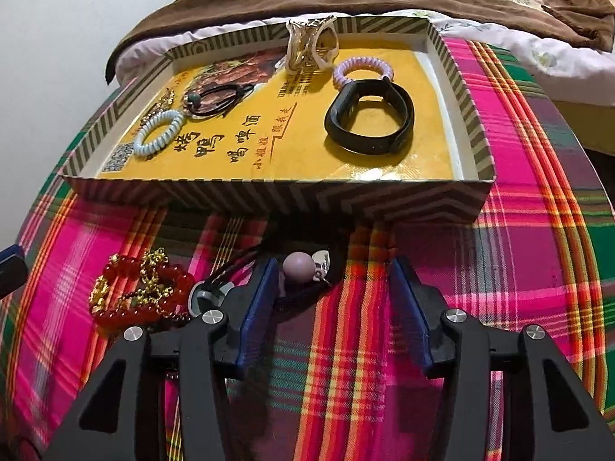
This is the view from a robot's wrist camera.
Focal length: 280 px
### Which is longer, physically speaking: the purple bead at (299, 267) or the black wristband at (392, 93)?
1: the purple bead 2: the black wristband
2

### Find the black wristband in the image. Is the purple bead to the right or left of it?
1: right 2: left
2

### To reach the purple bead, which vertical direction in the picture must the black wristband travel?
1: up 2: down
2

